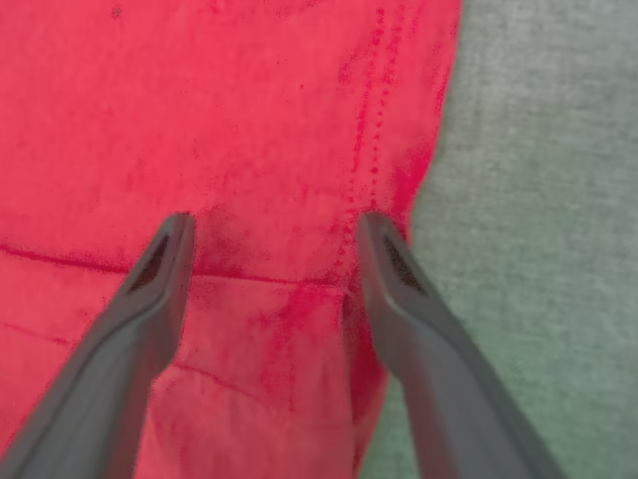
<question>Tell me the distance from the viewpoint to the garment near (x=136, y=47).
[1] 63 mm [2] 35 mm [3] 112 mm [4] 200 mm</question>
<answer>3</answer>
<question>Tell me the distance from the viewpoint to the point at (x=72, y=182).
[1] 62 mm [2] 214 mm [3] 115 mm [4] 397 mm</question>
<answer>3</answer>
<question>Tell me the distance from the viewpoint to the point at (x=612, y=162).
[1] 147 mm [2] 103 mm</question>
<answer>2</answer>
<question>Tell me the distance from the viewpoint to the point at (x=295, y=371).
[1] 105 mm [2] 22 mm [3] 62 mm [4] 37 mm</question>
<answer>1</answer>
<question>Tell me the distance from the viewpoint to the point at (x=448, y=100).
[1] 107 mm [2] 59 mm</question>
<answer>1</answer>
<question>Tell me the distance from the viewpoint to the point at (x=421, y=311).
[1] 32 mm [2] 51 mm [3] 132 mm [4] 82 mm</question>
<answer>4</answer>
